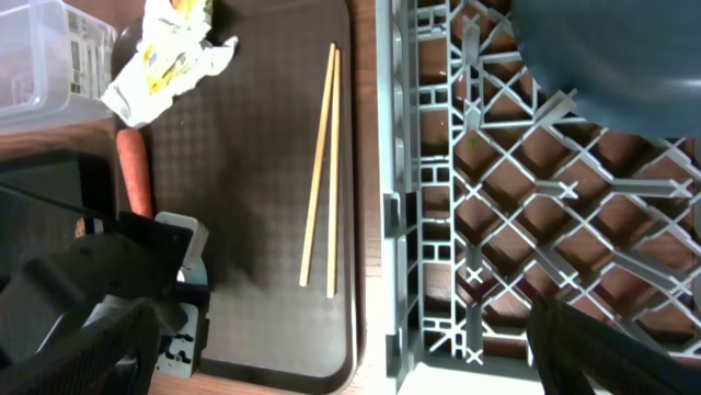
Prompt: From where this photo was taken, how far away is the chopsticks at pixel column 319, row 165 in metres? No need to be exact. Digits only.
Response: 0.35

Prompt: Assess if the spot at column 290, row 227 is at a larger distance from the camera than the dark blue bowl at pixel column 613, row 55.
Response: Yes.

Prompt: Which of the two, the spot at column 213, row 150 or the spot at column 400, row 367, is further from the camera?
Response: spot at column 213, row 150

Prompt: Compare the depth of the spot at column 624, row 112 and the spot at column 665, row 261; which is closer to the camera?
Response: spot at column 624, row 112

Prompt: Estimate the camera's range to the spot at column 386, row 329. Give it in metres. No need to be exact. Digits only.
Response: 0.24

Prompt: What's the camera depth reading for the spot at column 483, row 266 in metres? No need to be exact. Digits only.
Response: 0.27

